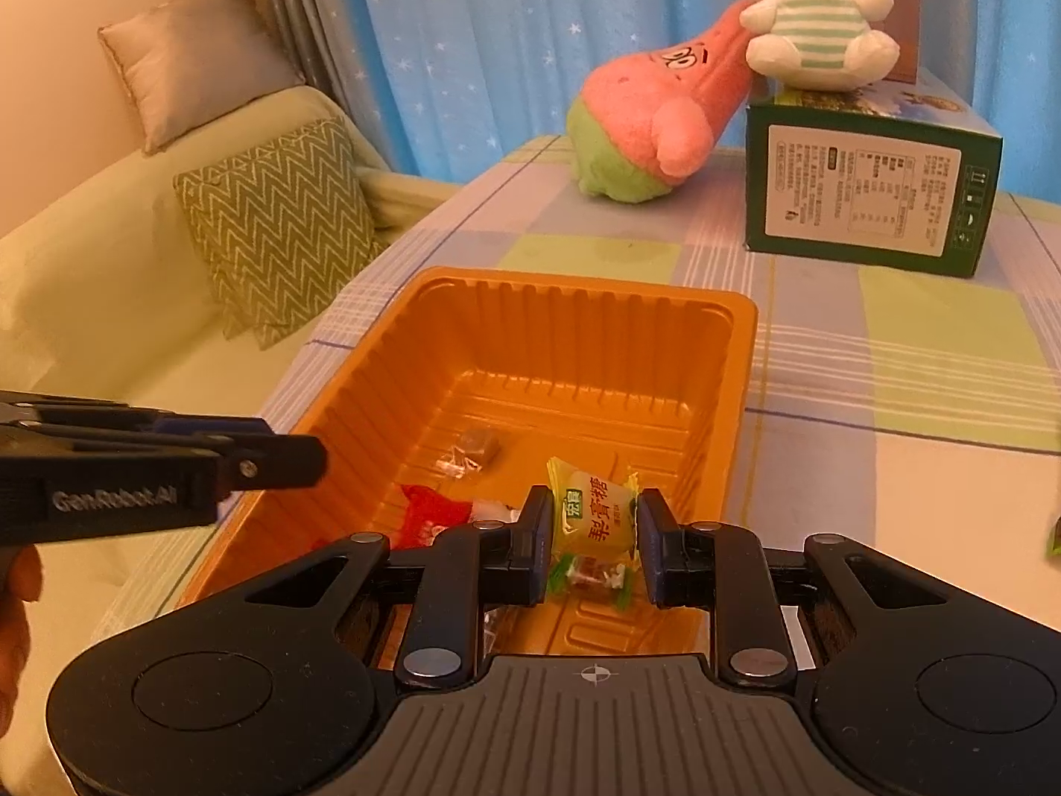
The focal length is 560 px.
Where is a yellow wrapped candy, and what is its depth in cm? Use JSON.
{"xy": [596, 511], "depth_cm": 13.9}
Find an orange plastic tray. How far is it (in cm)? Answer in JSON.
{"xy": [596, 293], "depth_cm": 31.7}
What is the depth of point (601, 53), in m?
0.785
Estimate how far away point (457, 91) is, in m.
1.076
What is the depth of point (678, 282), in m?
0.419
